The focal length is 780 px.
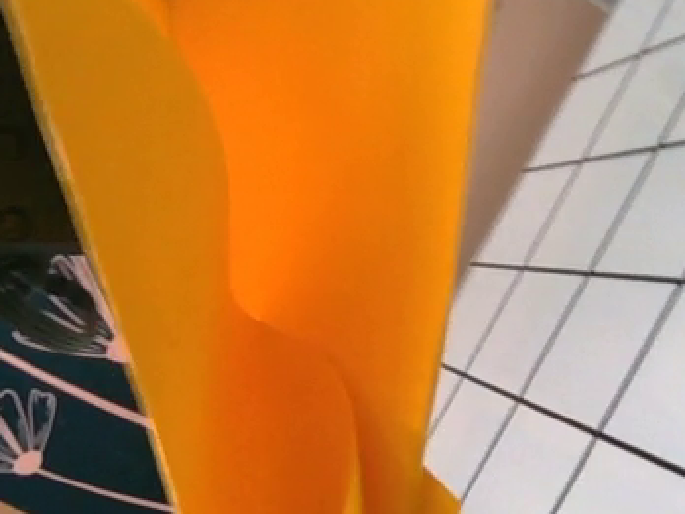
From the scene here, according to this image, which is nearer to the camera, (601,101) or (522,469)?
(522,469)

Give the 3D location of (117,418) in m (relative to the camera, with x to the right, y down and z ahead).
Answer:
(-0.219, 0.157, 0.733)

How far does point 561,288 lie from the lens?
1.896 ft

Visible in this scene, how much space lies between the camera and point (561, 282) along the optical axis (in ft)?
1.91

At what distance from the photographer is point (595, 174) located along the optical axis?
62.9 cm

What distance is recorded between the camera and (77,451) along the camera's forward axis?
0.72 metres

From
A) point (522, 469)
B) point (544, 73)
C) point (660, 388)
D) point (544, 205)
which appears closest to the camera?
point (660, 388)

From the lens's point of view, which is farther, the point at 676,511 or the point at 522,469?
the point at 522,469

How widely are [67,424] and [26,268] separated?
0.59 metres

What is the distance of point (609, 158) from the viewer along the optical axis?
0.62 metres

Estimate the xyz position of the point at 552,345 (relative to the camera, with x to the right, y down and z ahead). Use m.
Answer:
(0.145, 0.062, 0.547)

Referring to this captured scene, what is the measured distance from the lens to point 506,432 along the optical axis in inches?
21.13

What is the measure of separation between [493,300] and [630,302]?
18.8 cm

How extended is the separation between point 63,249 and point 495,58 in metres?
0.71

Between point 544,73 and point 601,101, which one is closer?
point 601,101

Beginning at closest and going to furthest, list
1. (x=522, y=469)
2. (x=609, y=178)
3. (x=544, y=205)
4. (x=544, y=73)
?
(x=522, y=469), (x=609, y=178), (x=544, y=205), (x=544, y=73)

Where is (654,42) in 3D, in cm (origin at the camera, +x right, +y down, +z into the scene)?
(25.0, -17.1, 66.1)

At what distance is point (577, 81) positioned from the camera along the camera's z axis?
30.14 inches

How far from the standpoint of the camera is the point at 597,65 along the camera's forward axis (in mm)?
742

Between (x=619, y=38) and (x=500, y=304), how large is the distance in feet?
0.89

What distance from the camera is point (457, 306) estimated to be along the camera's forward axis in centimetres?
73.2

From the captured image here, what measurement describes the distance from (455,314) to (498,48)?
276 mm

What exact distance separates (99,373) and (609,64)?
54.6cm
